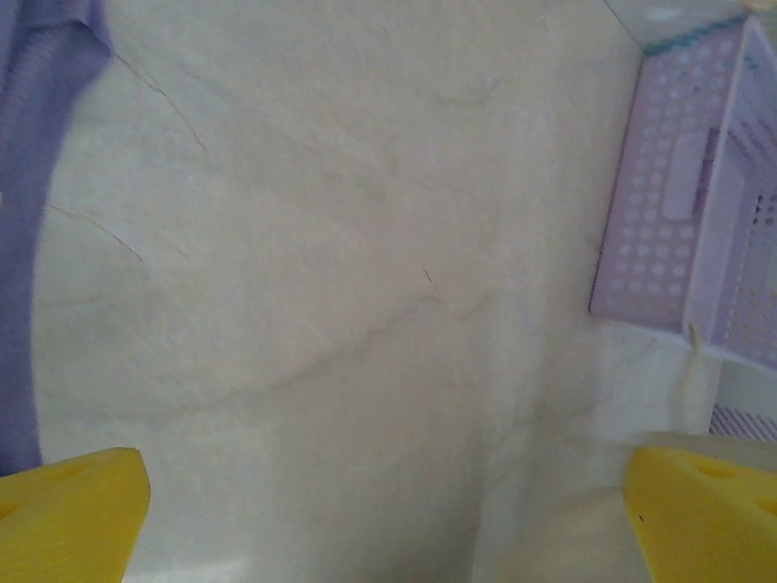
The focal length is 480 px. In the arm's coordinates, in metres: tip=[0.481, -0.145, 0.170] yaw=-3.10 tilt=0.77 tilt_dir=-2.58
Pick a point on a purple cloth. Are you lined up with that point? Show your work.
Purple cloth: pixel (55, 43)
Where the gripper would land if it went straight down: (165, 350)
Gap right in the image ≈ -0.032 m
Gap up in the image ≈ 0.115 m
Image right, in the arm's axes = (cos(yaw), sin(yaw)) = (cos(-3.10), sin(-3.10)) = (-0.999, -0.042)
Image up, in the arm's axes = (-sin(yaw), cos(yaw)) = (0.042, -0.999)
Move = gap right × image right + gap up × image up = -0.032 × (-0.999, -0.042) + 0.115 × (0.042, -0.999) = (0.037, -0.114) m
Goal = tip + move = (0.481, -0.145) + (0.037, -0.114) = (0.518, -0.259) m
Length of the move = √(0.037² + (-0.114)²) = 0.120 m
Lined up (within 0.02 m)? 0.120 ≥ 0.02, so no
